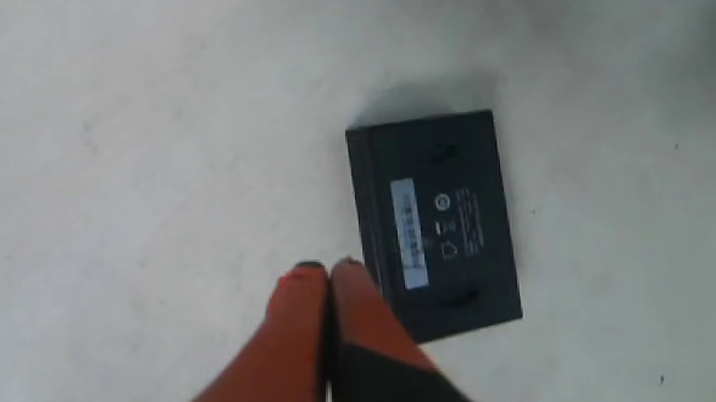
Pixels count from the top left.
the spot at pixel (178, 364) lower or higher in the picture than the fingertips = lower
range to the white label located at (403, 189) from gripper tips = 100 mm
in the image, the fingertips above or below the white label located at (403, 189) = below
